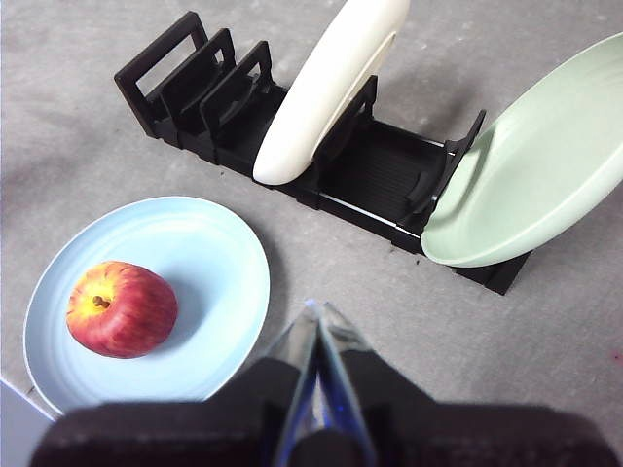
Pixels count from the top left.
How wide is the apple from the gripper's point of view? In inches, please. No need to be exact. 3
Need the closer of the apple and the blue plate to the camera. apple
